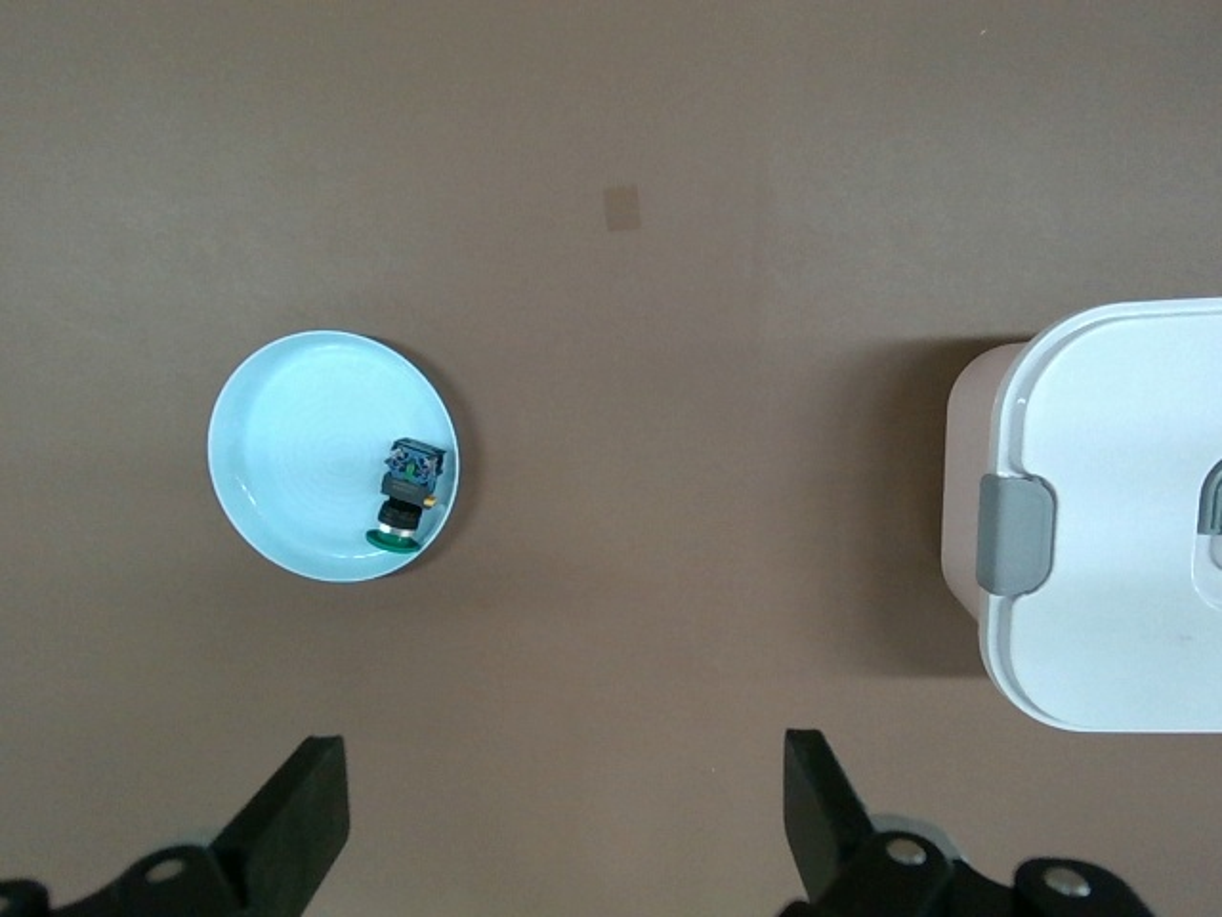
### Edge to edge, how wide is the light blue plate located at <287, 461>?
A) 18 cm
B) 27 cm
A) 18 cm

### Between the light blue plate located at <287, 461> and the white box located at <1125, 518>, which is at greater depth?
A) the white box
B) the light blue plate
B) the light blue plate

### Can you tell how far the small blue-and-green component located at <407, 495> is from the camera?
A) 29 cm
B) 53 cm
C) 16 cm
B) 53 cm

